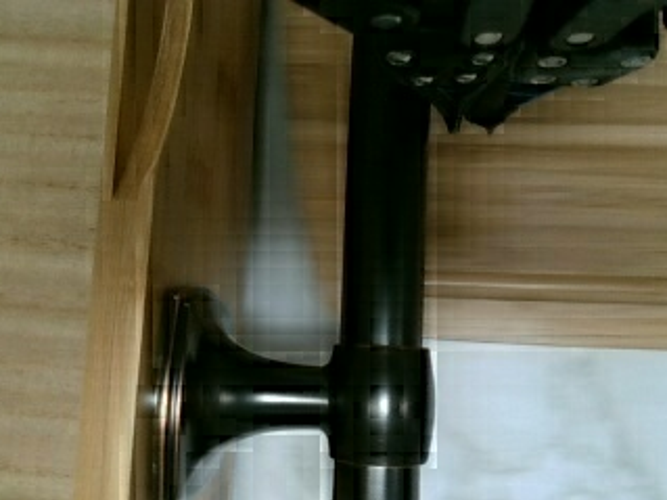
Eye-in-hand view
* **Distance (pixel 318,260, pixel 270,122) (m):** 0.053
* **camera-to-pixel 318,260 distance (m):** 0.223
* **measured distance pixel 647,241 to pixel 270,461 (m):** 0.151
* **range pixel 569,95 to pixel 494,273 (m):** 0.068
